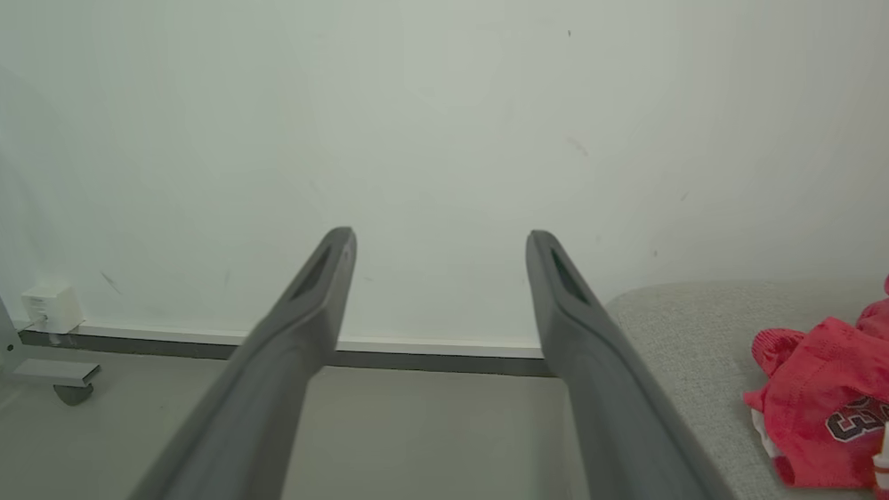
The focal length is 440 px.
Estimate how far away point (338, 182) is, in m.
0.712
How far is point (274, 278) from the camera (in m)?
0.797
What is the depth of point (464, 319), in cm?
78.2
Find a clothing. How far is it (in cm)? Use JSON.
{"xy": [864, 421], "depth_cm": 23.7}
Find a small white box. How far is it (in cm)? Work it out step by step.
Pixel: (50, 301)
Edge pixels: (30, 318), (77, 299)
Apparent span = √((77 − 30)² + (318 − 299)²) = 51 px
Physical span ≈ 9.8 cm
Distance from the camera = focal length × physical span / apparent span = 440 × 9.8 / 51 = 84.5 cm
